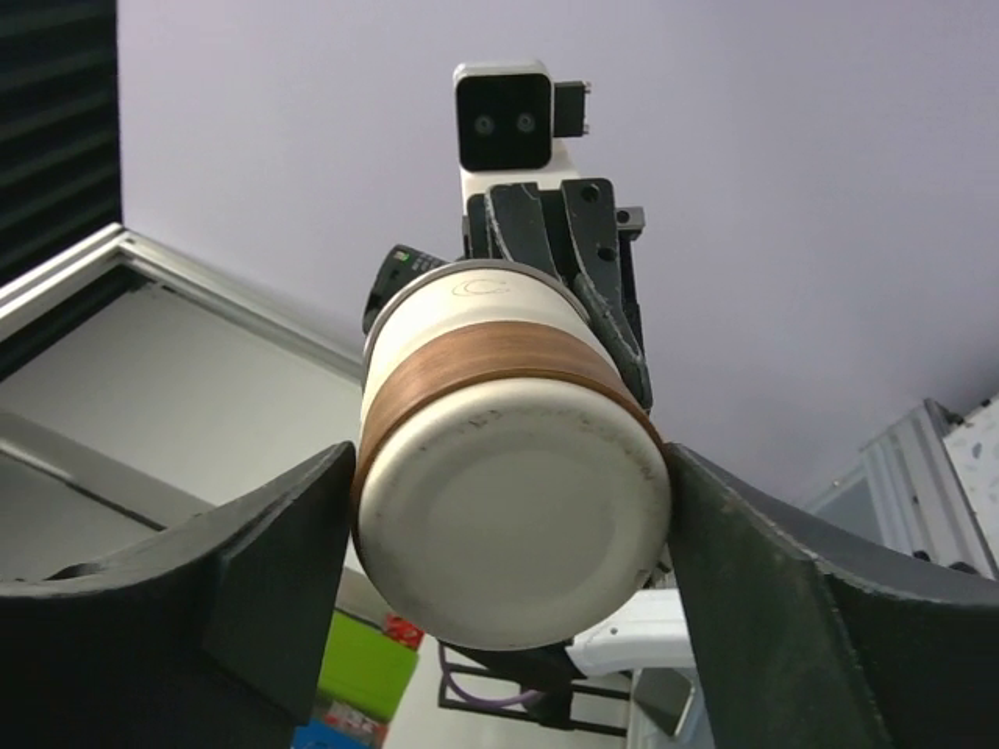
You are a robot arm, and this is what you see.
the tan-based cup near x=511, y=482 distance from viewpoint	11.3 centimeters
